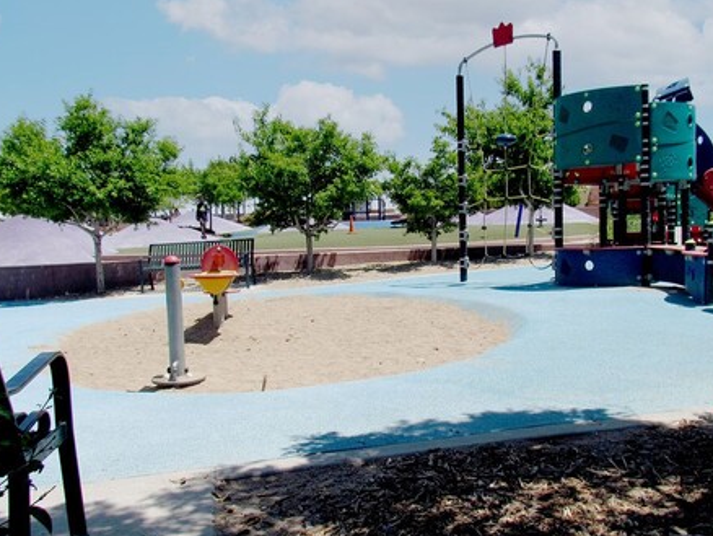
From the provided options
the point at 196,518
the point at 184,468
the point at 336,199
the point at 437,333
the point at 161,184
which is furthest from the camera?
the point at 336,199

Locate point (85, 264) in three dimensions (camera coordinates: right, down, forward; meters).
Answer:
(-7.21, -0.08, 19.45)

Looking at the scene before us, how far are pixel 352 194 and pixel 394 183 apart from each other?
221cm

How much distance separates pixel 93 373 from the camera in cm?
886

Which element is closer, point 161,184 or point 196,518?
point 196,518

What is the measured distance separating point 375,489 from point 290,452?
1.16m

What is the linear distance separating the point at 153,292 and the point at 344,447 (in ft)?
49.1

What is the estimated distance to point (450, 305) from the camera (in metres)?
13.3

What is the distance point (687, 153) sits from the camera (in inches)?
584

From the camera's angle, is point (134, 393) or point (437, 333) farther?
point (437, 333)

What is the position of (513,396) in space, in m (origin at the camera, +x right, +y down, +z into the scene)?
(1.34, 1.10, 6.12)

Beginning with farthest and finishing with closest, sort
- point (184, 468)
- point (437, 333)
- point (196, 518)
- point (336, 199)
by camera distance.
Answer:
point (336, 199) > point (437, 333) > point (184, 468) > point (196, 518)

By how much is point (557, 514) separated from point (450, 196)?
20687mm

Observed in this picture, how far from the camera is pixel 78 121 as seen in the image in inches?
719

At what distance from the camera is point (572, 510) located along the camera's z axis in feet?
10.6

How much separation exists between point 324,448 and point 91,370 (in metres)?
5.30

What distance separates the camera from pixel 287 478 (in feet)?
13.4

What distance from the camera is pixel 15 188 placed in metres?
17.5

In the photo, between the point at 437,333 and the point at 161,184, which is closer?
the point at 437,333

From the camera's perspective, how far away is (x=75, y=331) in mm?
12188

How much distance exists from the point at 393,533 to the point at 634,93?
13.9 m

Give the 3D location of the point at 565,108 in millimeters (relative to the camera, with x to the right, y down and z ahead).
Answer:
(4603, -3506, 15902)

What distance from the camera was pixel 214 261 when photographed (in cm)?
1233
